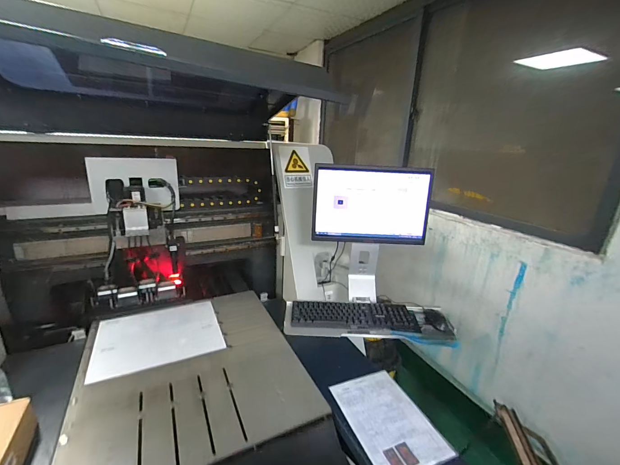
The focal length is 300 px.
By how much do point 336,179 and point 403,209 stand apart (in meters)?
0.280

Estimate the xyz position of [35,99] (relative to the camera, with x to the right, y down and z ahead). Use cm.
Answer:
(-89.7, -43.6, 97.9)

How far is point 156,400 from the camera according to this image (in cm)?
84.7

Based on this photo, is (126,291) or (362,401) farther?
(126,291)

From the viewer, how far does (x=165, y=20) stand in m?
2.245

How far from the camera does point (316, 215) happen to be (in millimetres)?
1130

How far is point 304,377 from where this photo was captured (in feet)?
3.145

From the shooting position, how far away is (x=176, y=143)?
4.445 ft

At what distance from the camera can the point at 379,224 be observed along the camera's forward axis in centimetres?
114.9

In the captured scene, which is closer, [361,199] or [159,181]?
[361,199]

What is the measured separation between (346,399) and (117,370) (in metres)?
0.725

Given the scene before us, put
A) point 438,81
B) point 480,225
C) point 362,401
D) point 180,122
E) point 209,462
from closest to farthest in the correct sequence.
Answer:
point 209,462 < point 362,401 < point 180,122 < point 480,225 < point 438,81

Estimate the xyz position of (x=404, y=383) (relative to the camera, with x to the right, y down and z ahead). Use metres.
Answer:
(0.661, 1.049, 2.080)

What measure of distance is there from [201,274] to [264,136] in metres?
0.845

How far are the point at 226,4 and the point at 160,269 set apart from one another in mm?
2053

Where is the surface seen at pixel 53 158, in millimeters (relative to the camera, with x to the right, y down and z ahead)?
(-1437, -415, 1677)

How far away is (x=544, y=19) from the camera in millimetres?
1333

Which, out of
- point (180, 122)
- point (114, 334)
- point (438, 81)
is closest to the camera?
point (114, 334)

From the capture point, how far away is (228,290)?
172.9 centimetres

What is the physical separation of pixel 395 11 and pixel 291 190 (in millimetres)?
1620

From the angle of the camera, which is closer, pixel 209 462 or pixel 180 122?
pixel 209 462

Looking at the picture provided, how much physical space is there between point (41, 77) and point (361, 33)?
7.490 ft

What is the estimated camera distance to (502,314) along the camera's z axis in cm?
146.7
